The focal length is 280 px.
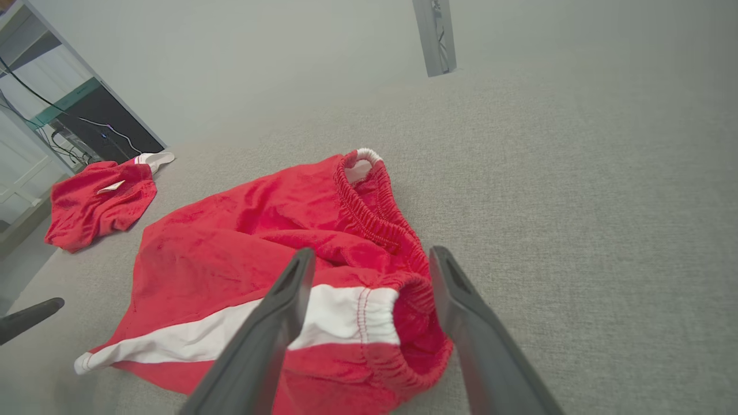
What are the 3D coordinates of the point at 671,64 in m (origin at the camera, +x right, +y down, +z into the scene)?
(0.290, -0.136, 0.256)

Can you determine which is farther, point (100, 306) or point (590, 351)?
point (100, 306)

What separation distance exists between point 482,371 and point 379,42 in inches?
27.69

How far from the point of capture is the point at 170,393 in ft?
0.648

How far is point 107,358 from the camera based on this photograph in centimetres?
20.9

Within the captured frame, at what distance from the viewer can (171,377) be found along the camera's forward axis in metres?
0.193

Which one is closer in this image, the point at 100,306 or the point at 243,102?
the point at 100,306

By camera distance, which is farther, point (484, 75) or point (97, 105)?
point (97, 105)

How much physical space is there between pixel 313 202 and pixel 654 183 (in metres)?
0.236

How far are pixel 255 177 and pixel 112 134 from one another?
1378 mm

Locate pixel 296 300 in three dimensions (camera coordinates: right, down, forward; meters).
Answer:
(-0.020, 0.026, 0.078)

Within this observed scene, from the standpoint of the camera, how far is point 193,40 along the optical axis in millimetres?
719

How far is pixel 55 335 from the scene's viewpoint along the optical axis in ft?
0.939

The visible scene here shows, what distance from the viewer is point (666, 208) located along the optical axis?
0.161 meters

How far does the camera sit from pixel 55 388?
240 millimetres

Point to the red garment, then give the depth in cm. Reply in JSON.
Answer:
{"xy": [98, 201], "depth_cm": 39.7}

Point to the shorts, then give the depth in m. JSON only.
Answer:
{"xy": [248, 242], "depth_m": 0.206}

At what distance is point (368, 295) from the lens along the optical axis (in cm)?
11.6

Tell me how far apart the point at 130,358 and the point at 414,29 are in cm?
69.3
